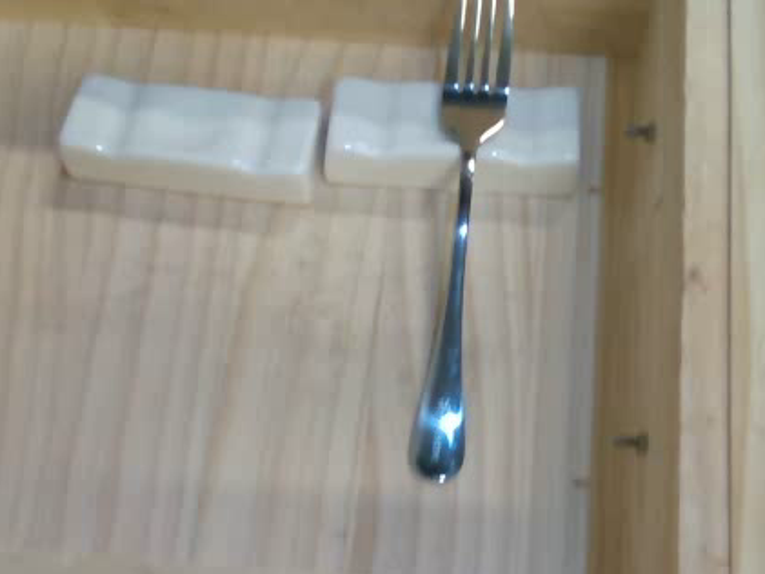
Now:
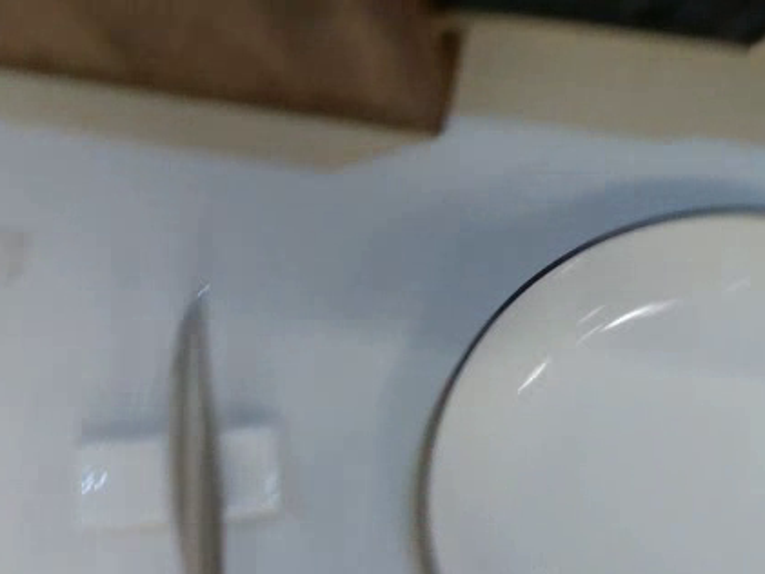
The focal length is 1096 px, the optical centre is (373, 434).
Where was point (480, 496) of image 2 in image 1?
out of view
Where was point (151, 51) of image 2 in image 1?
out of view
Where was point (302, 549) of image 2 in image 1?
out of view
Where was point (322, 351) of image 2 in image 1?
out of view
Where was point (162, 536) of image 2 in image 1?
out of view
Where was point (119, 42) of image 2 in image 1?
out of view
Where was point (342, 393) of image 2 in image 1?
out of view
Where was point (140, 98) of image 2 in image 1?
out of view
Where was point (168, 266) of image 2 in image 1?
out of view
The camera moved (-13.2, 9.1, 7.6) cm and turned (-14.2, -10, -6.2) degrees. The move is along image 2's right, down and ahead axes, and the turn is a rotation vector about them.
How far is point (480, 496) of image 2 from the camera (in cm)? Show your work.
Same point in image 1: out of view, so can't triangulate
Depth ≈ 35.2 cm
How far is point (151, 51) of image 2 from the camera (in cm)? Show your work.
Same point in image 1: out of view, so can't triangulate
Depth ≈ 37.0 cm
